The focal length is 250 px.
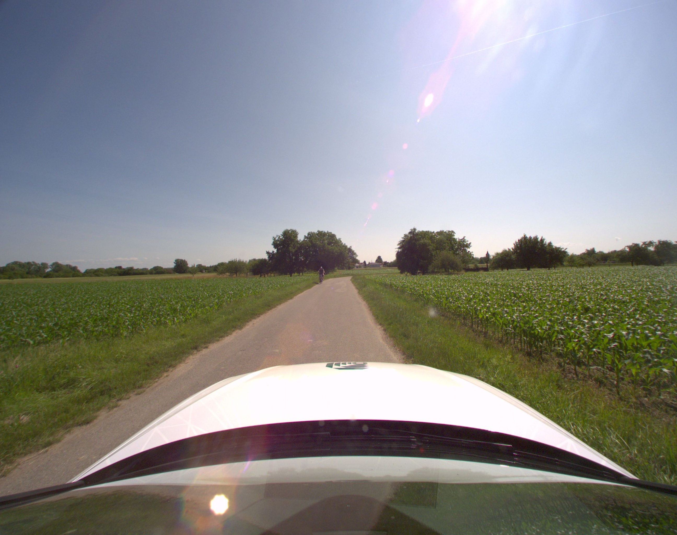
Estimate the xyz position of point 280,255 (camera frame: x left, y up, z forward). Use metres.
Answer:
(16.76, 2.91, 68.09)

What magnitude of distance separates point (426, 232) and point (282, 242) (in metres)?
37.6

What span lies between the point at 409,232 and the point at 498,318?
1944 inches

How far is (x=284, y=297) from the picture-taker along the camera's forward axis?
43.3ft

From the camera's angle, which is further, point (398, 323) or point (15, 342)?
point (15, 342)

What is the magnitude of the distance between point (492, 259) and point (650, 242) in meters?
40.1

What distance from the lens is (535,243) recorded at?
62.6 m

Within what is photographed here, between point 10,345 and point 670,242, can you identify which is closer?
point 10,345

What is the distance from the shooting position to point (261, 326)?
718 centimetres

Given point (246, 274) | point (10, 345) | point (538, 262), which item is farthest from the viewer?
point (246, 274)

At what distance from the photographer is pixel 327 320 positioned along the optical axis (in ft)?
24.8

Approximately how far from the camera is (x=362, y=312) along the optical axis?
8732 millimetres

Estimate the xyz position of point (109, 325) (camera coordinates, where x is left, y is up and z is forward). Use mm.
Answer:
(8269, -2093, 8956)

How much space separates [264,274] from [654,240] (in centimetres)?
10481

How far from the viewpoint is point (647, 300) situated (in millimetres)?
10183

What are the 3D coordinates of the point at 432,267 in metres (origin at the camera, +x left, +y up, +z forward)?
(-17.47, -0.25, 49.30)

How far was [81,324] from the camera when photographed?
9469 mm

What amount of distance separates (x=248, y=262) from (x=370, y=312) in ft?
250

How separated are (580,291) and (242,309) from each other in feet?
54.5

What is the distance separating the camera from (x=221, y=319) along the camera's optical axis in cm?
767

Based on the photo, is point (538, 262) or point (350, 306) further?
point (538, 262)

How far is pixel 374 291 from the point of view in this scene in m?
13.8

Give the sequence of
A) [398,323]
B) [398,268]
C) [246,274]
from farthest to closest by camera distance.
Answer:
[246,274] → [398,268] → [398,323]
